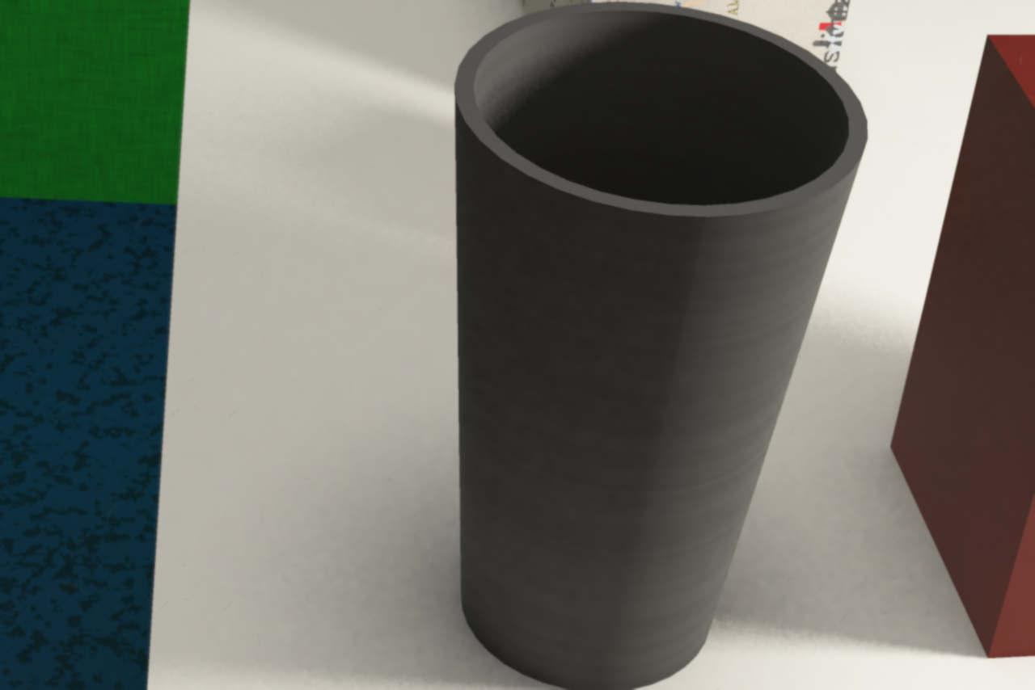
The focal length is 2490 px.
Operator: How much farther into the scene does the surface at column 28, row 520 lie than the cup at column 629, row 317? [cm] Answer in JSON.
Robot: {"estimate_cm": 69.5}
Operator: Let me know the depth of the surface at column 906, row 568. [cm] Answer in JSON.
Robot: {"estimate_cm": 47.0}
Operator: Distance from camera to the surface at column 163, row 310 minus distance to the surface at column 304, row 550: what is it? [cm] Answer in JSON.
Robot: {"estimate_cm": 74.9}
